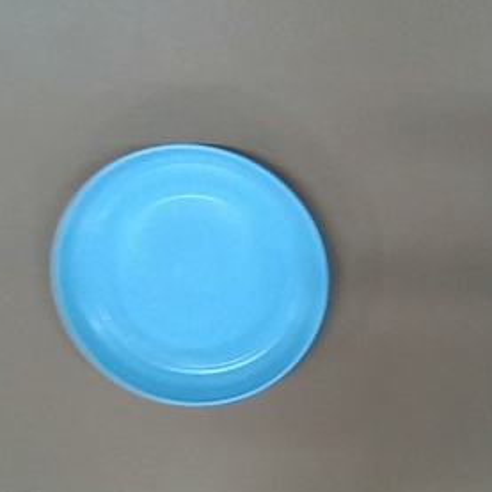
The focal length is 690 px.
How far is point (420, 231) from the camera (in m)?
0.509
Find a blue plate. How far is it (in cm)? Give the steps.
Location: (187, 254)
Edge pixels: (52, 274), (327, 274)
Apparent size = 327 - 52 = 275 px
Actual size ≈ 19.9 cm
Depth = focal length * actual size / apparent size = 690 * 19.9 / 275 = 49.9 cm
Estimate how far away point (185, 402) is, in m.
0.527
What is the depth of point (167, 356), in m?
0.537
